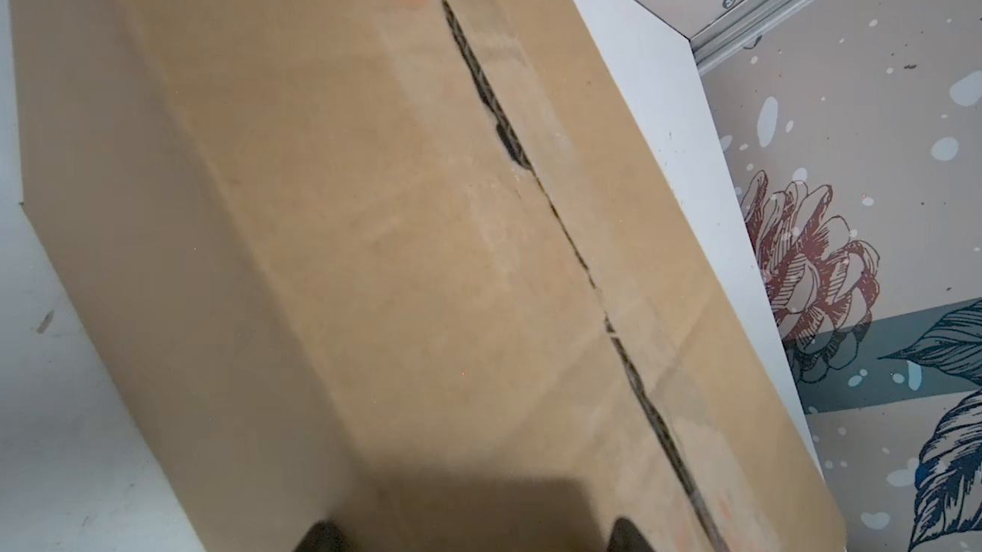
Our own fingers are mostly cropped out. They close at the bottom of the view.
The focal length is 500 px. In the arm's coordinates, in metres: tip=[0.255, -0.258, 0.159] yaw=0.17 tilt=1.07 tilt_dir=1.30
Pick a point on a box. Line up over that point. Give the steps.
Box: pixel (400, 298)
Going straight down, the gripper lands at: (464, 545)
Gap right in the picture ≈ -0.022 m
Gap up in the picture ≈ 0.038 m
Picture right, in the arm's axes = (cos(yaw), sin(yaw)) = (cos(0.17), sin(0.17)) = (0.986, 0.169)
Picture up, in the arm's axes = (-sin(yaw), cos(yaw)) = (-0.169, 0.986)
Move = gap right × picture right + gap up × picture up = -0.022 × (0.986, 0.169) + 0.038 × (-0.169, 0.986) = (-0.028, 0.034) m
New position = tip + move = (0.255, -0.258) + (-0.028, 0.034) = (0.227, -0.224) m
Distance to move = √((-0.028)² + 0.034²) = 0.044 m
Lined up before the move (within 0.02 m)? 0.044 ≥ 0.02, so no
